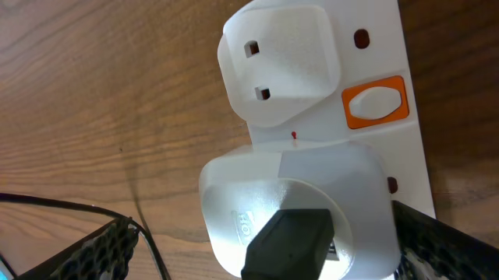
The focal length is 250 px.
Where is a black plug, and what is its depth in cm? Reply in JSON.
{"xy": [286, 253], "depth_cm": 5.3}
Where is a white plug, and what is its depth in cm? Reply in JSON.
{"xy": [279, 61], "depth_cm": 9.8}
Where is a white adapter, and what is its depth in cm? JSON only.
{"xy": [314, 65], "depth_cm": 9.2}
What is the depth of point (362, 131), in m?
0.093
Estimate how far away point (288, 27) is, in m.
0.093
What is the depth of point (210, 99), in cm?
15.2
